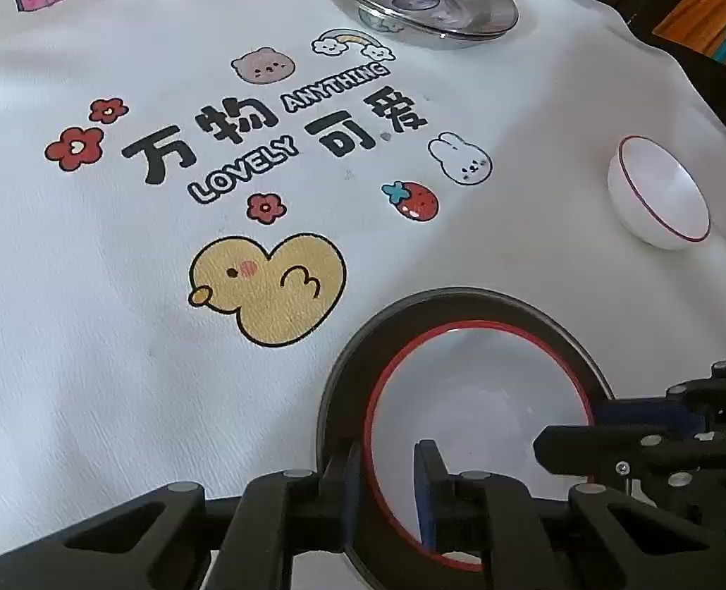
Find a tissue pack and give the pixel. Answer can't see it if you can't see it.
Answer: can't see it
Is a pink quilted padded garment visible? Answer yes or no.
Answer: no
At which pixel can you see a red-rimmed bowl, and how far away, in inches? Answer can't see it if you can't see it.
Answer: (474, 407), 7.1 inches
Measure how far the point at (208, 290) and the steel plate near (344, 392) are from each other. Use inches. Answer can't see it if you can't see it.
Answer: 3.4
